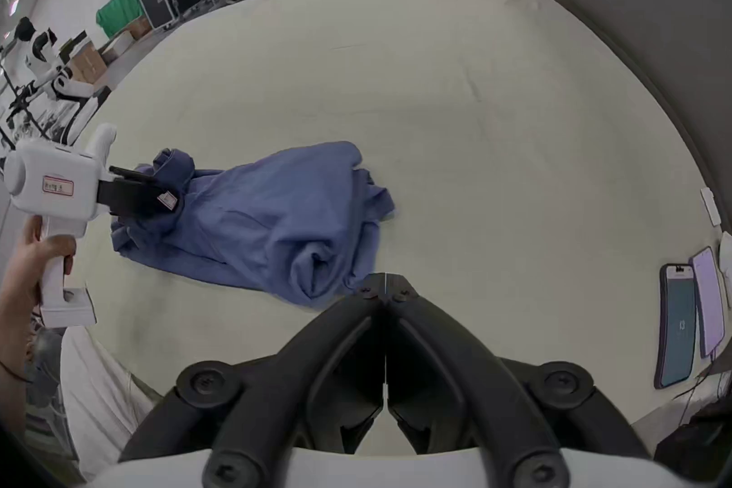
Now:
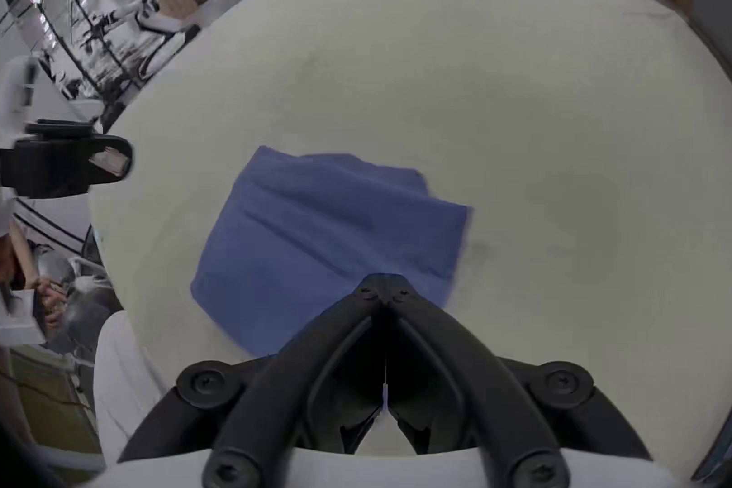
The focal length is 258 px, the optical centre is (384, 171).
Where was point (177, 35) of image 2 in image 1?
[90, 100]
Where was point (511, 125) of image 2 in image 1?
[298, 111]
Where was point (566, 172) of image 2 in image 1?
[331, 129]
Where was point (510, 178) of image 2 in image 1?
[288, 143]
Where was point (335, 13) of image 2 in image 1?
[205, 62]
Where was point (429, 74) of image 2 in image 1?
[253, 93]
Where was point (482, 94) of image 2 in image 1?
[284, 97]
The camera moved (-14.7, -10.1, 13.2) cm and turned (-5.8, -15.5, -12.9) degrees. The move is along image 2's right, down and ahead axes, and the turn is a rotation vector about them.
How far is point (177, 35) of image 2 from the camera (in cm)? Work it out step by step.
Same point in image 1: (90, 100)
Lens distortion: too large to triangulate
Estimated depth ≈ 162.3 cm
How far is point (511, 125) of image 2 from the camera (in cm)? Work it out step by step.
Same point in image 1: (298, 111)
Lens distortion: too large to triangulate
Estimated depth ≈ 26.9 cm
